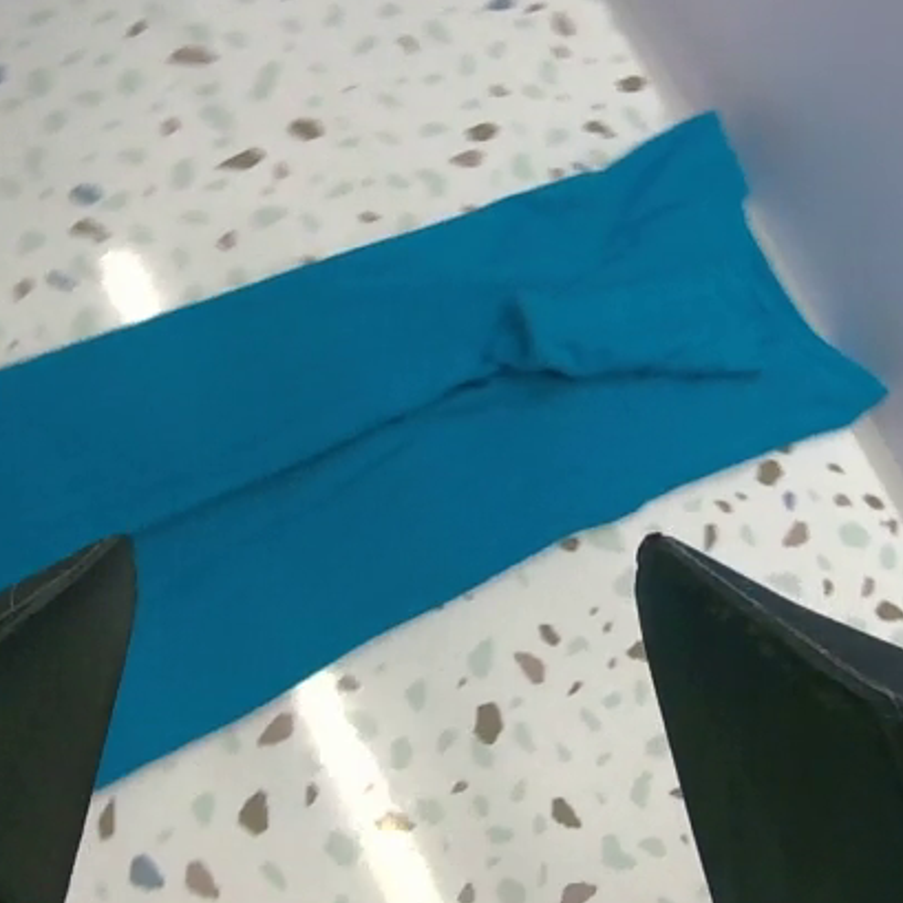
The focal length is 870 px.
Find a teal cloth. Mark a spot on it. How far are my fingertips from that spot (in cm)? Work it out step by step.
Where the fingertips would meet: at (382, 560), depth ≈ 14.9 cm
Teal cloth: at (336, 442), depth ≈ 47.4 cm
Forward = object depth - fingertip depth = 47.4 - 14.9 = 32.5 cm
Right of the fingertips ≈ -2.8 cm
Down from the fingertips ≈ -2.5 cm
Total distance = √(forward² + right² + down²) = √(32.5² + (-2.8)² + (-2.5)²) = 32.7 cm
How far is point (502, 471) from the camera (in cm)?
49.0
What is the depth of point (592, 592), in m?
0.488
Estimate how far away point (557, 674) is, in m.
0.472
